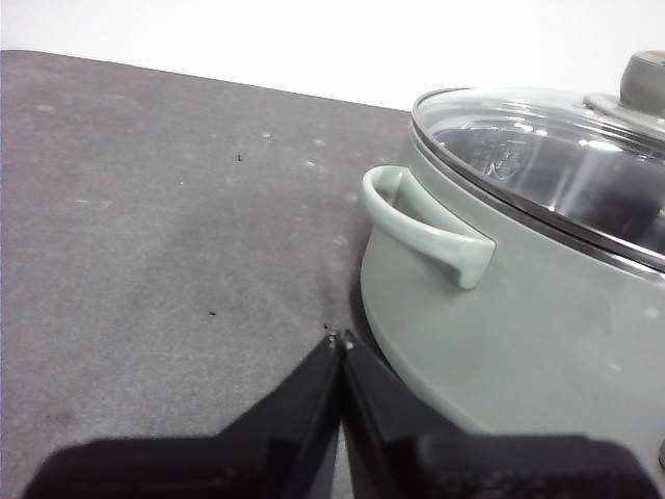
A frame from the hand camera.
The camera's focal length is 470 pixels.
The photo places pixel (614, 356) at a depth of 184mm.
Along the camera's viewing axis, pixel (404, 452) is 60mm out.
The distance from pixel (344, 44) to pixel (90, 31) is 365mm.
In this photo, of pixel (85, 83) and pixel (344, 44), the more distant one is pixel (344, 44).
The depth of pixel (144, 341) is 278mm.
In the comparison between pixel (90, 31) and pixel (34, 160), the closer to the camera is pixel (34, 160).
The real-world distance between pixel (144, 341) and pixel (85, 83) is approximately 470mm.
